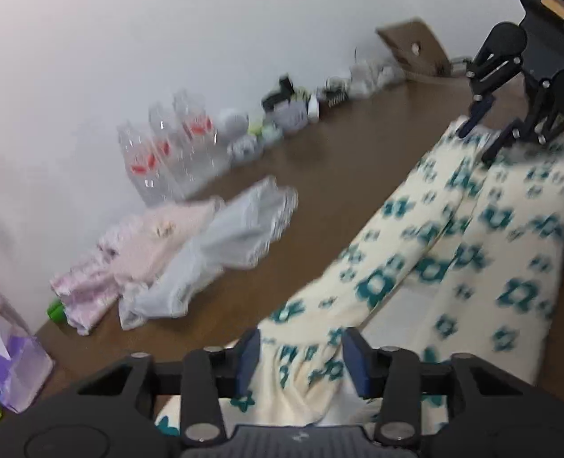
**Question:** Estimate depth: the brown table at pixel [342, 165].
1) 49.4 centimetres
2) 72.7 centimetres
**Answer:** 1)

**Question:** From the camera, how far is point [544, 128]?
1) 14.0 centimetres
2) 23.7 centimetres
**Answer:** 2)

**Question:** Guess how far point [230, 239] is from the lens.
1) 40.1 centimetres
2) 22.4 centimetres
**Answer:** 1)

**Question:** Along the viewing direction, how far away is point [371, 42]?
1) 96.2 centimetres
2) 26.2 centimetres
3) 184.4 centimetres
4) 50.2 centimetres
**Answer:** 1)

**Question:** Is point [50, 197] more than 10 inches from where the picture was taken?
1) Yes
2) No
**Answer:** 1)

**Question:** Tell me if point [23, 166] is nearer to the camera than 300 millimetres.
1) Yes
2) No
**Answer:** 2)

